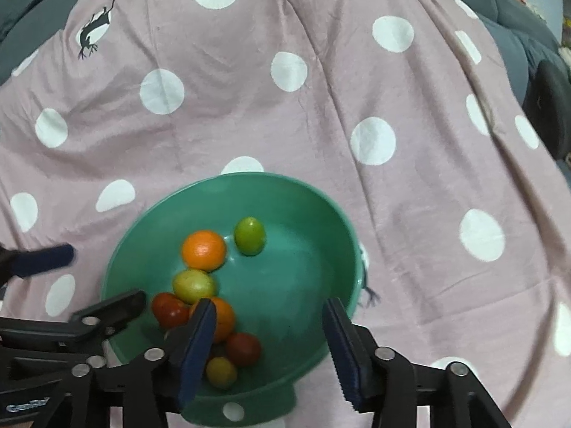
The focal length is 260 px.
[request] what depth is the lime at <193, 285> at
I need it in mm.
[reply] Approx. 227 millimetres
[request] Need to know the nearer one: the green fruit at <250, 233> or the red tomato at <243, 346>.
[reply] The red tomato
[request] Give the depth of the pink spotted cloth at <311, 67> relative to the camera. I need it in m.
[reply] Approx. 0.347 metres
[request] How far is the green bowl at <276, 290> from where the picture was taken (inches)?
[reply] Approx. 9.8 inches
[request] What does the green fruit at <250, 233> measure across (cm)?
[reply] Approx. 3.2 centimetres
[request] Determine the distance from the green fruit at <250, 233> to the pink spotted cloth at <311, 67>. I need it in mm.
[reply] Approx. 288 millimetres
